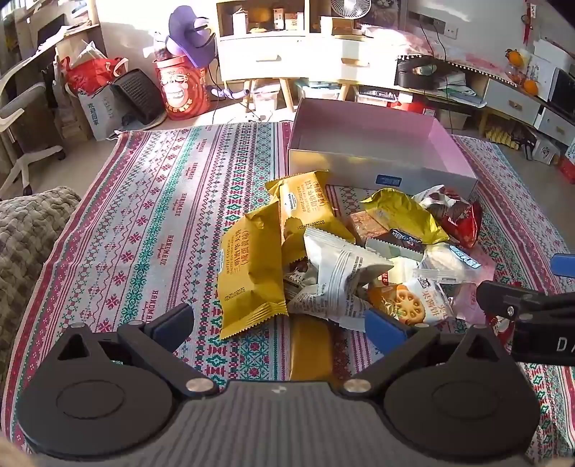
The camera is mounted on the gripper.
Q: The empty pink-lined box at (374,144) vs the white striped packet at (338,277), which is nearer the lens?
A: The white striped packet.
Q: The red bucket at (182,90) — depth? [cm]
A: 108.6 cm.
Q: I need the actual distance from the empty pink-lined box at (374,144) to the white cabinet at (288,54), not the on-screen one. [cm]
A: 85.7 cm.
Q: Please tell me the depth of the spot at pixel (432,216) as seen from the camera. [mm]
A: 216 mm.
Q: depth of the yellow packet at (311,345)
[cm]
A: 19.6 cm.
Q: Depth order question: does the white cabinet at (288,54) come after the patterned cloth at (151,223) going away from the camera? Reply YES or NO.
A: YES.
